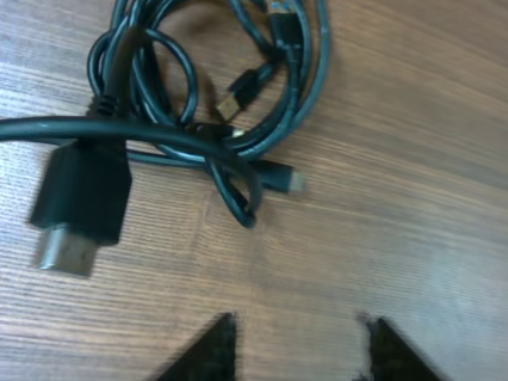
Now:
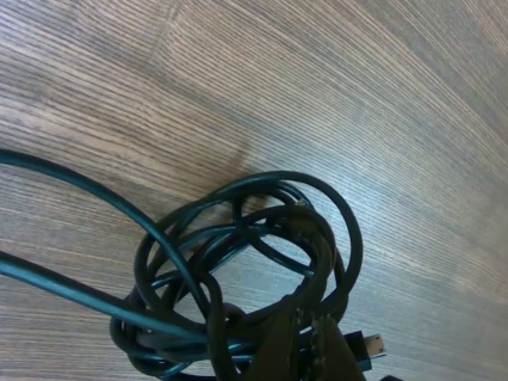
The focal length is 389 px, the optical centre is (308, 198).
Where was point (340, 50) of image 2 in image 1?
[411, 207]
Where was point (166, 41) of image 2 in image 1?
[262, 251]
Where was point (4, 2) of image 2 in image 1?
[149, 263]
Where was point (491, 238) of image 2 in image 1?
out of view
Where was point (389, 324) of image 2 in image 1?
out of view
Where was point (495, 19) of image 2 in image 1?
out of view
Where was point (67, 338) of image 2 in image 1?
out of view
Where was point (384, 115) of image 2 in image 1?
[472, 249]
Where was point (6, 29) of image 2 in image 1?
[151, 281]
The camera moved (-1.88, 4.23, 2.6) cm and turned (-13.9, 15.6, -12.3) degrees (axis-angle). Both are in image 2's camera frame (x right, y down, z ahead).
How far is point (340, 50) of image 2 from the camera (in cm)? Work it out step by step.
Match in image 1: (411, 207)
Lens distortion: small
Corrected for the turn = (411, 207) rotated by (13.9, -15.6, 12.3) degrees = (310, 123)
Parallax in y = 123 − 50 = 73 px
Pixels from centre = 123 − 198 = -75 px
Depth = (focal length × move down − pixels from centre × move ahead) ÷ parallax = (389 × 4.23 − (-75) × 2.6) ÷ 73 = (1645.47 − (-195)) ÷ 73 = 1840.47 ÷ 73 = 25.2 cm
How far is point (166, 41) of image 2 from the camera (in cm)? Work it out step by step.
Match in image 1: (262, 251)
Lens distortion: small
Corrected for the turn = (262, 251) rotated by (13.9, -15.6, 12.3) degrees = (148, 133)
Parallax in y = 133 − 41 = 92 px
Pixels from centre = 133 − 198 = -65 px
Depth = (focal length × move down − pixels from centre × move ahead) ÷ parallax = (389 × 4.23 − (-65) × 2.6) ÷ 92 = (1645.47 − (-169)) ÷ 92 = 1814.47 ÷ 92 = 19.7 cm
